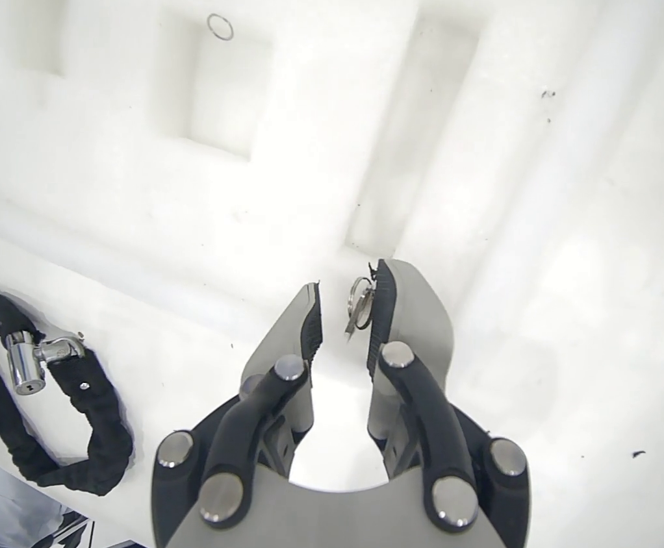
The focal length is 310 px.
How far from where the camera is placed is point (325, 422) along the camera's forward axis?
0.695ft

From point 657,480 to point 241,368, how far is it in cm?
28.7

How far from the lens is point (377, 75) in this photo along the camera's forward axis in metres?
0.13

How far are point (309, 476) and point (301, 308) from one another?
0.625 ft

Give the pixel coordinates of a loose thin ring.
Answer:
(221, 26)

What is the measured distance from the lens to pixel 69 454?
0.31 metres

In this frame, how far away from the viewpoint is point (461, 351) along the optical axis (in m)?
0.17

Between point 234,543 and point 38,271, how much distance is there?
26.4 centimetres

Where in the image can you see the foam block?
[308, 84]

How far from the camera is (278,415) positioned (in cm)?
7.6

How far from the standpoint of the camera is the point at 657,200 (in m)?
0.12

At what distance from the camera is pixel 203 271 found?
7.43 inches

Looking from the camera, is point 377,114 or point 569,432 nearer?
point 377,114

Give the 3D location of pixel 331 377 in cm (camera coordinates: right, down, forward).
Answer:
(-0.1, 6.7, 19.8)

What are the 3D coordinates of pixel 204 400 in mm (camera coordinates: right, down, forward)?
(-96, 95, 231)

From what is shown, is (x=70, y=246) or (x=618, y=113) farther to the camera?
(x=70, y=246)

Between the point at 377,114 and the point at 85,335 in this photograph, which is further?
the point at 85,335

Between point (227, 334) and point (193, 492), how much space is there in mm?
146

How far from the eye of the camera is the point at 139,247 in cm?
19.2
